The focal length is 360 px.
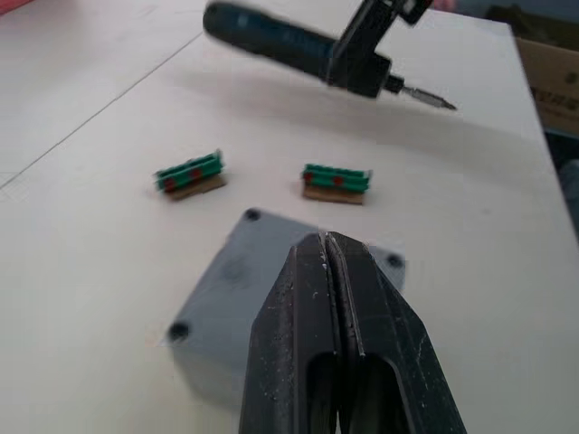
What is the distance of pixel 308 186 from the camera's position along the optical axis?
256mm

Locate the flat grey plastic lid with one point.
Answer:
(263, 272)

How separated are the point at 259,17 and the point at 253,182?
143 millimetres

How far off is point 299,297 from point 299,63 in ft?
0.899

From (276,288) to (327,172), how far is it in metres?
0.186

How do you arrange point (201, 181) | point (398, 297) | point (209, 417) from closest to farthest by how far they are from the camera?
point (398, 297) → point (209, 417) → point (201, 181)

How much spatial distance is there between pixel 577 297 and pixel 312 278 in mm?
231

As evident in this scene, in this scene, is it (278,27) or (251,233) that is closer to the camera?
(251,233)

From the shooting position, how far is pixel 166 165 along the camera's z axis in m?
0.267

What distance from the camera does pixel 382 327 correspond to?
60 millimetres

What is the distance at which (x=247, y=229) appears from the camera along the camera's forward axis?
16.0 centimetres

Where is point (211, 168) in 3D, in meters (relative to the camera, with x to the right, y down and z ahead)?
(-0.056, -0.033, 0.251)

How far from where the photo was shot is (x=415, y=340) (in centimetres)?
6.1

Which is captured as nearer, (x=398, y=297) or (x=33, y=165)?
(x=398, y=297)

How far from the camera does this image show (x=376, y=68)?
28.6 centimetres

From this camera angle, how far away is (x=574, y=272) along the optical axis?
0.756 ft

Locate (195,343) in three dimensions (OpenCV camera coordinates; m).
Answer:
(-0.033, 0.045, 0.124)

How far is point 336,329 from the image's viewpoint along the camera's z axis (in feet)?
0.203
